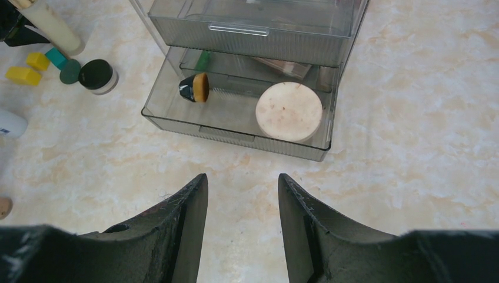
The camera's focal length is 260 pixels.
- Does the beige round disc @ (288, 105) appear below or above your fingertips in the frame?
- Above.
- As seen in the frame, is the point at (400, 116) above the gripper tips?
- Yes.
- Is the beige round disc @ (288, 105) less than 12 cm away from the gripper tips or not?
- No.
